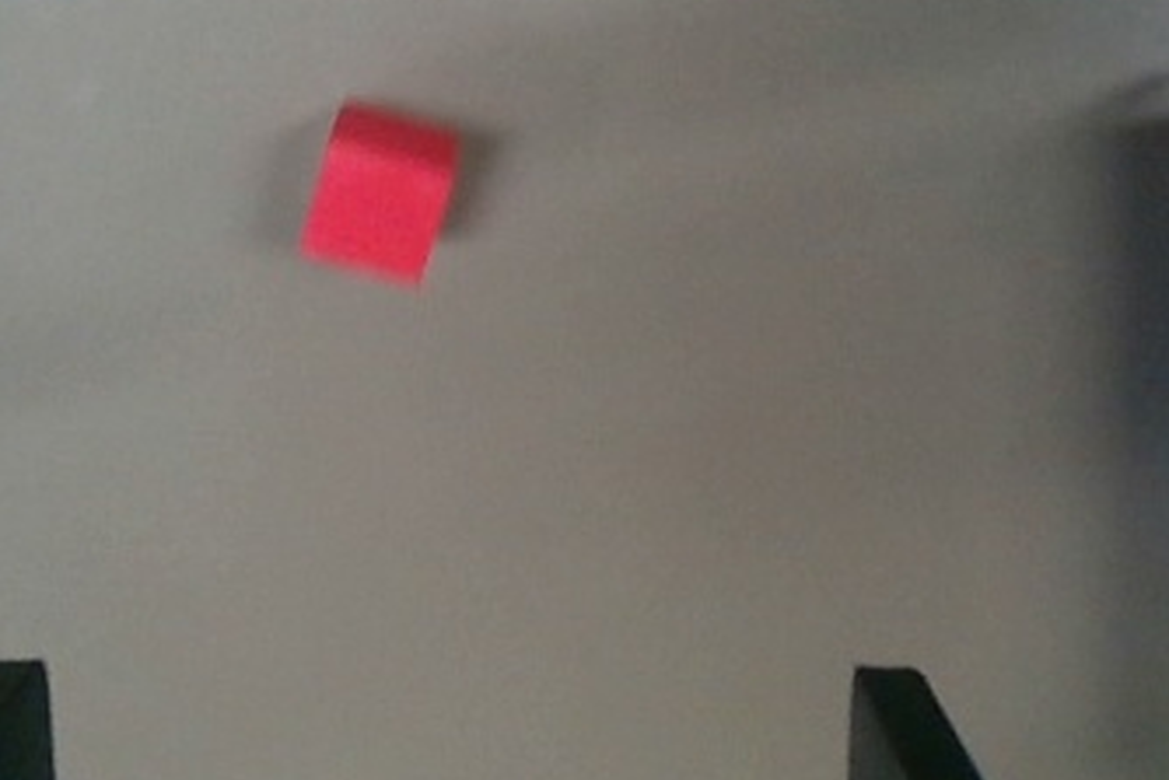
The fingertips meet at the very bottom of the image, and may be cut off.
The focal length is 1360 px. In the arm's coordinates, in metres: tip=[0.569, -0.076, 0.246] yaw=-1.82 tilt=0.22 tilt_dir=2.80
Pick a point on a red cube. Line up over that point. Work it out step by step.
Red cube: at (390, 166)
Going straight down, the gripper lands at: (513, 216)
Gap right in the image ~ -0.031 m
Gap up in the image ~ 0.021 m
Image right, in the arm's axes = (cos(yaw), sin(yaw)) = (cos(-1.82), sin(-1.82)) = (-0.247, -0.969)
Image up, in the arm's axes = (-sin(yaw), cos(yaw)) = (0.969, -0.247)
Move = gap right * image right + gap up * image up = -0.031 * (-0.247, -0.969) + 0.021 * (0.969, -0.247) = (0.028, 0.025) m
New position = tip + move = (0.569, -0.076) + (0.028, 0.025) = (0.597, -0.051) m
Distance to move = sqrt(0.028**2 + 0.025**2) = 0.038 m
Already lined up (within 0.02 m)? 0.038 >= 0.02, so no
